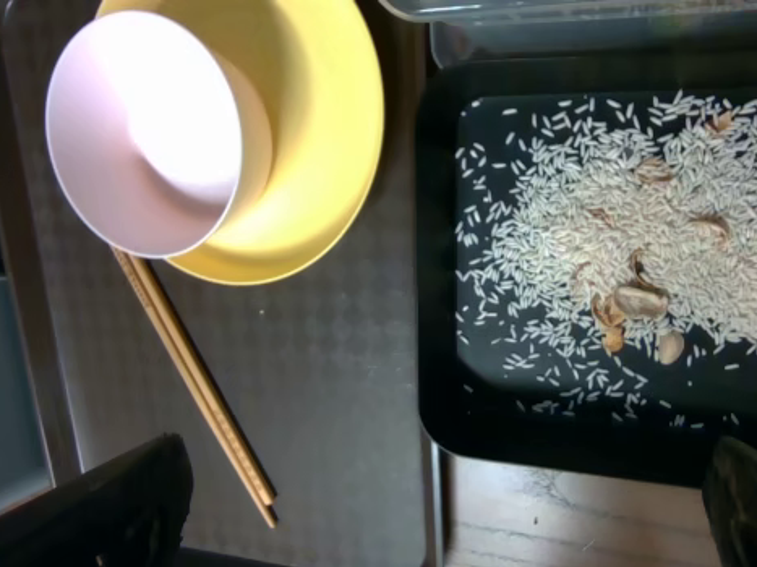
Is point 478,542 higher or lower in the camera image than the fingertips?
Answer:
Lower.
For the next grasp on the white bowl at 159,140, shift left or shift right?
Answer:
Left.
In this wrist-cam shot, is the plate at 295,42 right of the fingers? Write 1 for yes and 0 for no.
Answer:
0
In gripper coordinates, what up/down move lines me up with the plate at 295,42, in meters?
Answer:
0.075 m up.
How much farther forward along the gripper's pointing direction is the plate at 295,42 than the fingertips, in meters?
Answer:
0.235 m.
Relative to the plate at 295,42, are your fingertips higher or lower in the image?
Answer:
Lower.
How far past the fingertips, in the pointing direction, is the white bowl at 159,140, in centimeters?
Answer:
24.5 cm.
